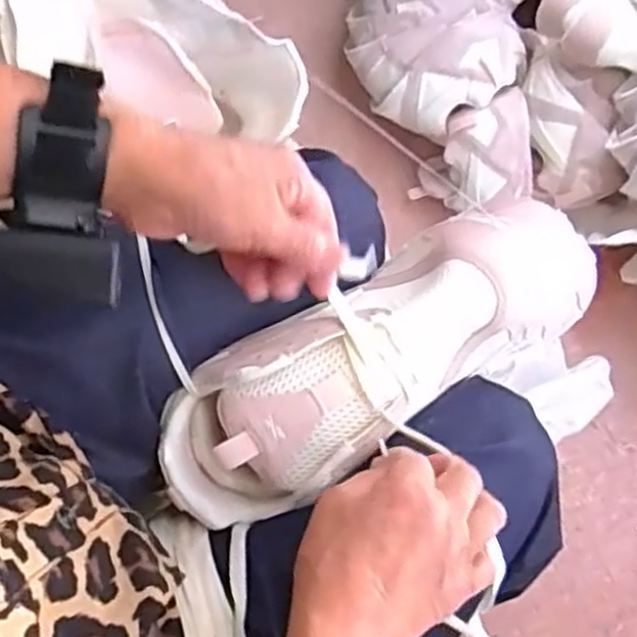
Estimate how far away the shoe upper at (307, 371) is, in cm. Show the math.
Endpoints: (164, 413), (592, 298)
Physical size: about 27.4 cm
Apparent size = sqrt((592 - 164)^2 + (413 - 298)^2) = 443 px
Focal length: about 770 px
Depth = focal length * physical size / apparent size = 770 * 27.4 / 443 = 47.6 cm
